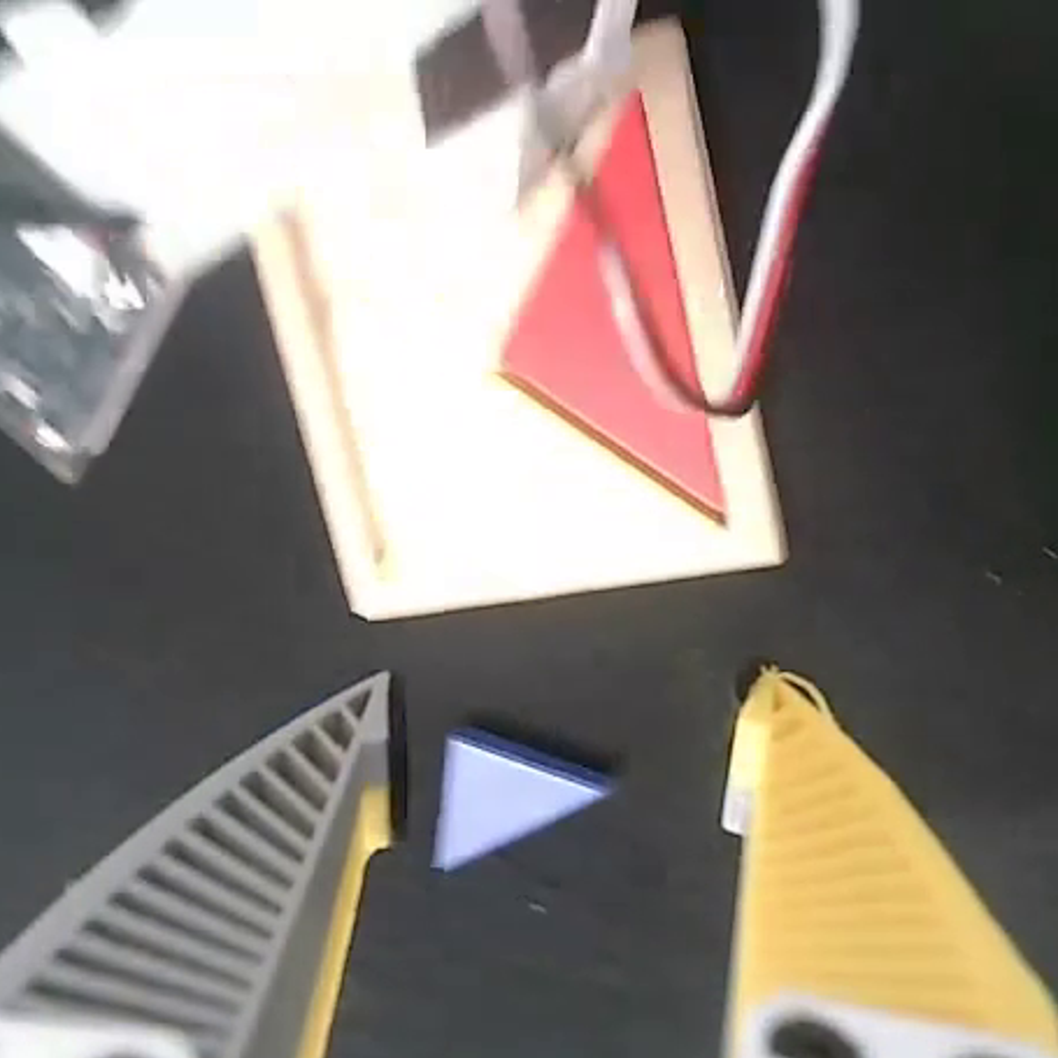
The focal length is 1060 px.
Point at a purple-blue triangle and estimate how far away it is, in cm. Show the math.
Location: (505, 789)
Edges: (478, 731), (527, 836)
Size in pixels = √((527 − 478)² + (836 − 731)²) = 116 px
Actual size ≈ 3.5 cm
Distance = focal length × actual size ÷ size in pixels = 1060 × 3.5 ÷ 116 = 32.0 cm
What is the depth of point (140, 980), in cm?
8.2
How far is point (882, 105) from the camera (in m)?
0.22
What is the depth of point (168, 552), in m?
0.36
